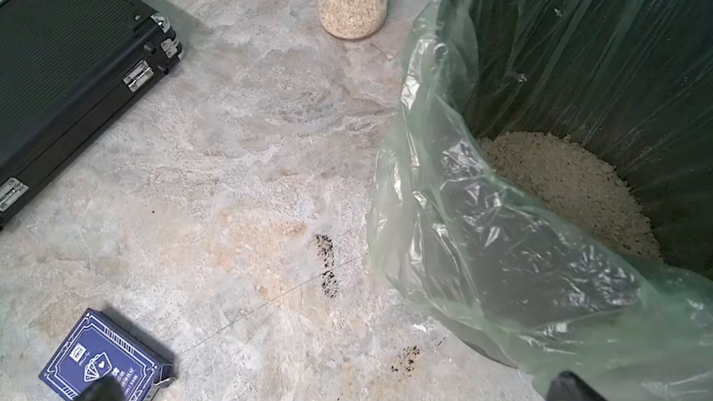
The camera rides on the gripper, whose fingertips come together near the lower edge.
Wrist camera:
Q1. Should the TCP slide left or right to align with the black bin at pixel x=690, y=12?
1) left 2) right
A1. 2

Q2. Along the direction of approach, how far does the blue card box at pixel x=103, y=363 lie ahead of the tips?
1) 177 mm 2) 83 mm
A2. 1

Q3. Does the blue card box appear on the right-hand side relative to the gripper?
1) Yes 2) No
A3. 2

Q4. The black bin: does the gripper go up or down in its camera picture to point straight at it?
1) down 2) up
A4. 2

